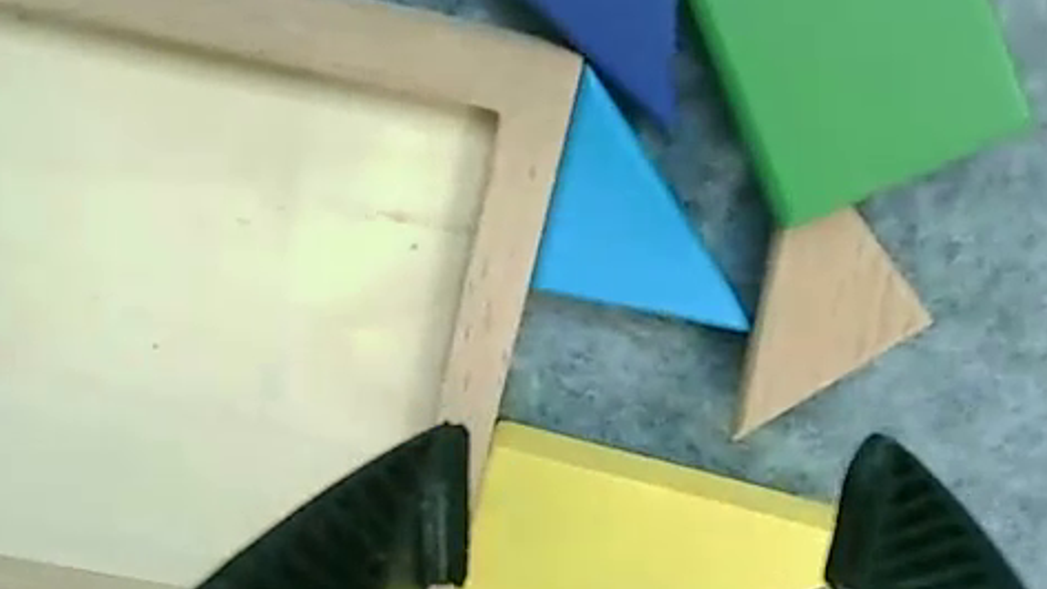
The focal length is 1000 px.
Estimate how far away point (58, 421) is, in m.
0.165
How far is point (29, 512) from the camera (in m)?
0.173
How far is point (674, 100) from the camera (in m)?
0.135
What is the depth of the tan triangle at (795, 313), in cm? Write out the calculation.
True span ≈ 2.1 cm
Edges: (766, 263), (836, 382)
Span in the image = √((836 − 766)² + (382 − 263)²) = 138 px
Depth = focal length × true span / span in the image = 1000 × 2.1 / 138 = 15.2 cm
